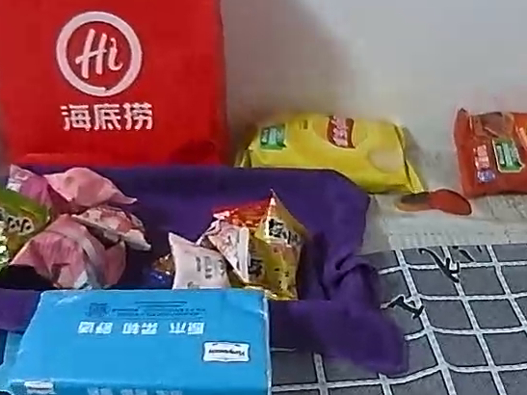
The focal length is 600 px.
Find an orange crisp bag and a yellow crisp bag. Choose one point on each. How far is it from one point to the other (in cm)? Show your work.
Orange crisp bag: at (506, 152), depth ≈ 61.0 cm
Yellow crisp bag: at (366, 152), depth ≈ 60.5 cm
Difference across the image ≈ 15.8 cm
Depth difference = 61.0 − 60.5 = 0.5 cm
Straight-line distance = √(difference across the image² + depth difference²) = √(15.8² + 0.5²) = 15.8 cm
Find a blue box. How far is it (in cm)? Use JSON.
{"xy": [104, 360], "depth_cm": 33.3}
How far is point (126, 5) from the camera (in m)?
0.496
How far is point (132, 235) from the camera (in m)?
0.479
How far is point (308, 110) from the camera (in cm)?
67.6
